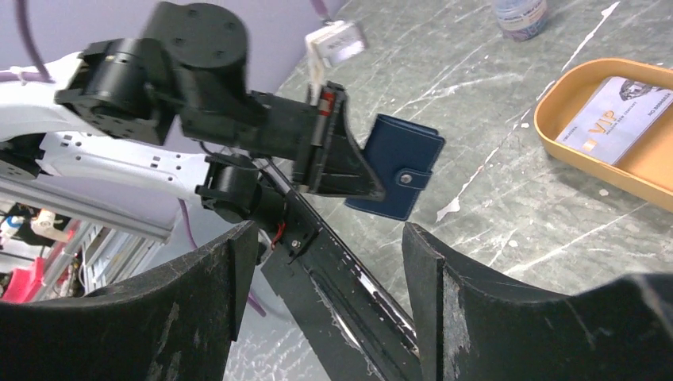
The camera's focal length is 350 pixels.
Give the lateral move that would center the gripper on the card holder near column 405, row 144.
Answer: 6.8 cm to the right
Are the gripper fingertips closer than 50 cm to the orange tray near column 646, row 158?
Answer: Yes
my fingertips and the pale VIP credit card near column 627, row 103: how far apart?
Answer: 33.8 cm
